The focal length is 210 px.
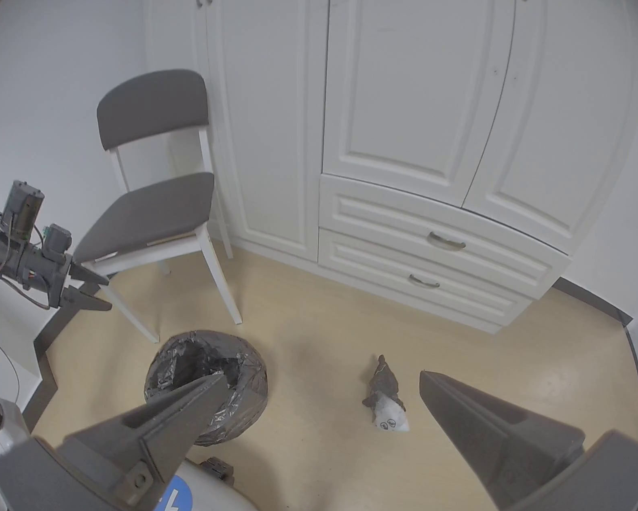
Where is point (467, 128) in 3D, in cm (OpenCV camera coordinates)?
(33.4, -29.3, 37.6)

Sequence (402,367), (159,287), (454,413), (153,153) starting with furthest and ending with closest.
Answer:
(153,153), (159,287), (402,367), (454,413)

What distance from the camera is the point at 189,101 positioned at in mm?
513

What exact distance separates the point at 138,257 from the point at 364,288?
769 millimetres

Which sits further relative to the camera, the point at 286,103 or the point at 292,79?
the point at 286,103

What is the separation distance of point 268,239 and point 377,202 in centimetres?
49.4

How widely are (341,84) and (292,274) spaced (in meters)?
0.711

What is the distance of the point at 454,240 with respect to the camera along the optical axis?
0.533m

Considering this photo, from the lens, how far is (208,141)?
62.9cm

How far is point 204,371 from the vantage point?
17.28 inches

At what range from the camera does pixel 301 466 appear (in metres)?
0.384

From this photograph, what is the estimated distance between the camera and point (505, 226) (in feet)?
1.470

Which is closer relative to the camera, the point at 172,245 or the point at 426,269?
the point at 172,245

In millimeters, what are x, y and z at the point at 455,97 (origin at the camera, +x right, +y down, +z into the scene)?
(295, -351, 349)

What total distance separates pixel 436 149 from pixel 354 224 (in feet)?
1.039

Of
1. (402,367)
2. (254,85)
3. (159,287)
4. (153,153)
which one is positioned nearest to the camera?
(254,85)

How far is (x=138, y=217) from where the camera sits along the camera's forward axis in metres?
0.433

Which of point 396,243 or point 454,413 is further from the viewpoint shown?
point 396,243

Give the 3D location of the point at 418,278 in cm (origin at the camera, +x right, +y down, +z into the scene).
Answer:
(34.3, 7.4, 67.7)

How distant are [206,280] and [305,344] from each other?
529mm

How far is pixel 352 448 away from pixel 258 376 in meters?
0.349

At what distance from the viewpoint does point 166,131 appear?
54.3 centimetres

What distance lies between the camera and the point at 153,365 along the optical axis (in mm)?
346
